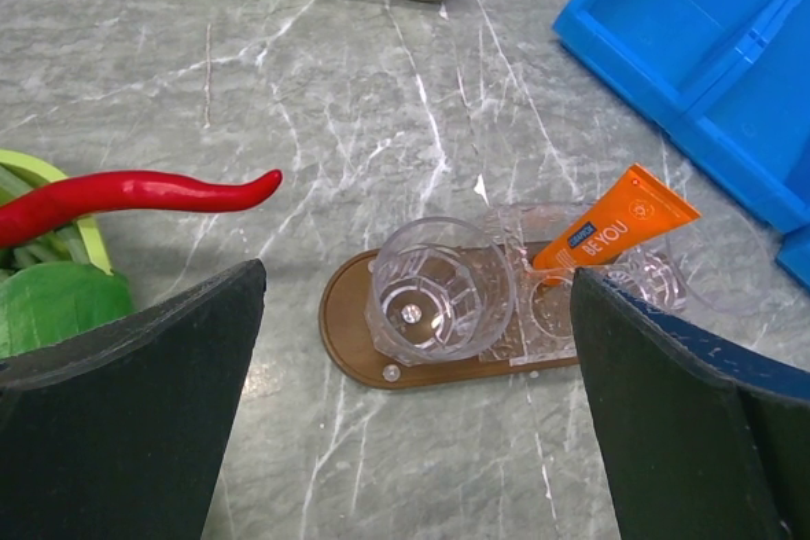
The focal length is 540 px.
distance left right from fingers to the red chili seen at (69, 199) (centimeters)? 19.1 left
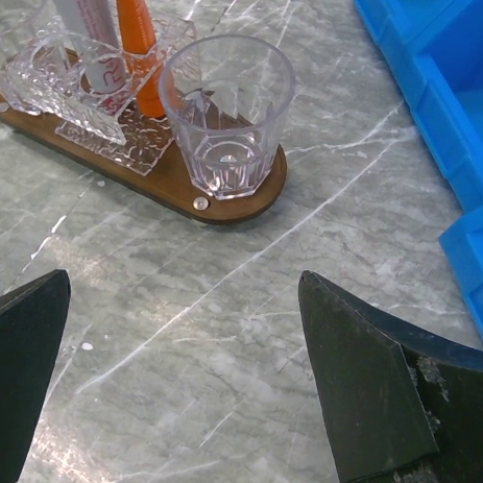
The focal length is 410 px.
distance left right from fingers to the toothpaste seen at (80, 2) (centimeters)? 7.4 left
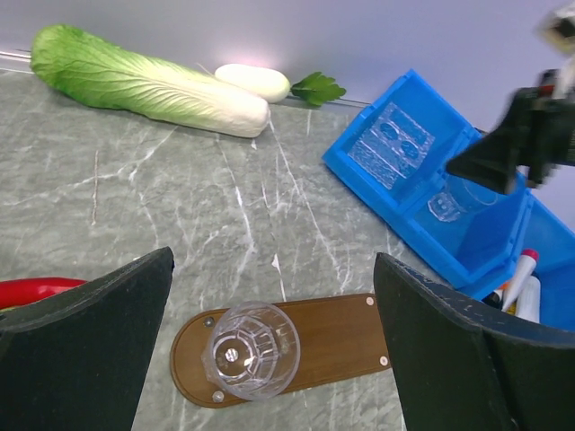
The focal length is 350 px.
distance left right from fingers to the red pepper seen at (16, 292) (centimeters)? 19.8 left
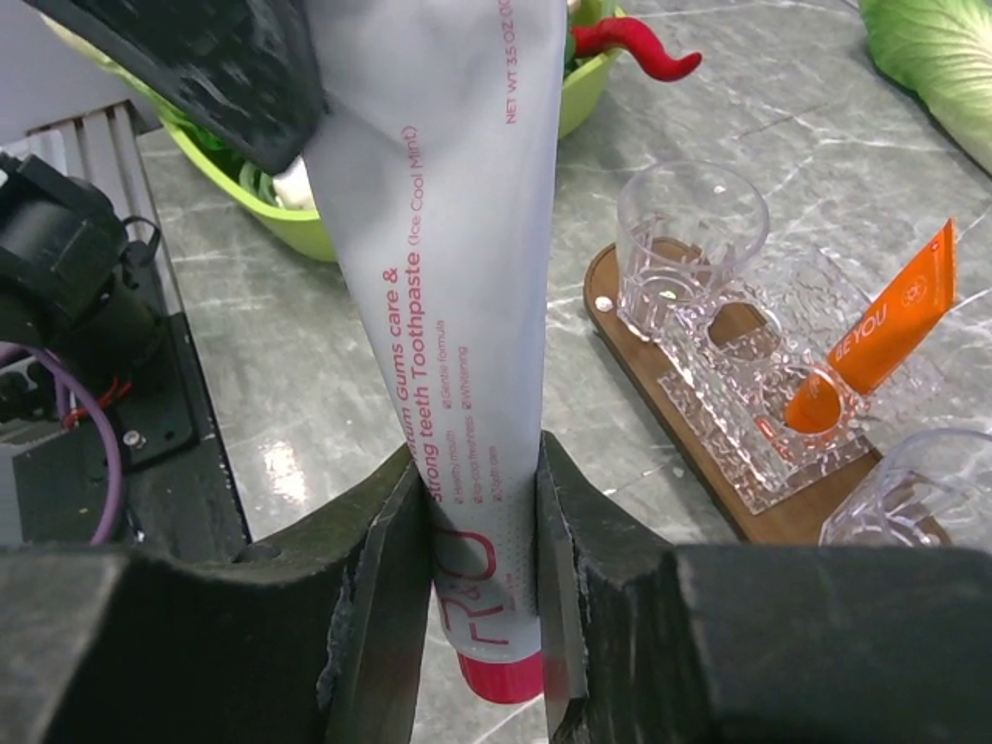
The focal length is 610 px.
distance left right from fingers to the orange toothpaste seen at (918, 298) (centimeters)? 17.5 right
